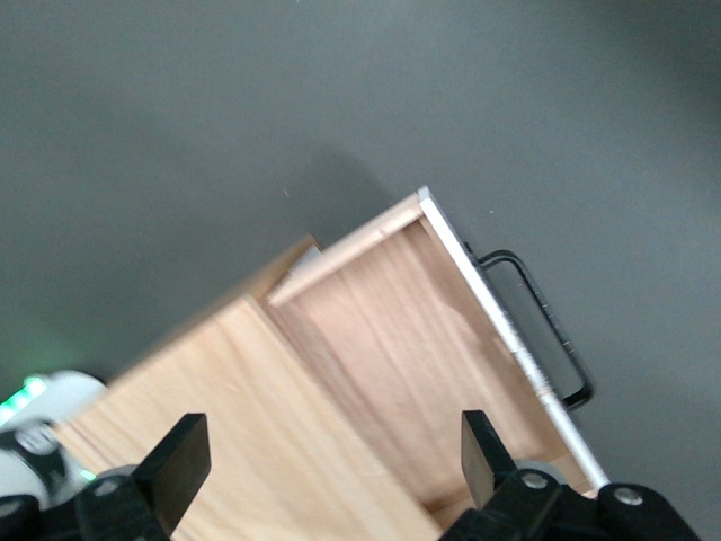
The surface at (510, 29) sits 16.9 in from the camera.
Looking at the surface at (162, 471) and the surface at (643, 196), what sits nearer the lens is the surface at (162, 471).
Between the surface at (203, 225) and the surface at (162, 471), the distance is 18.3 in.
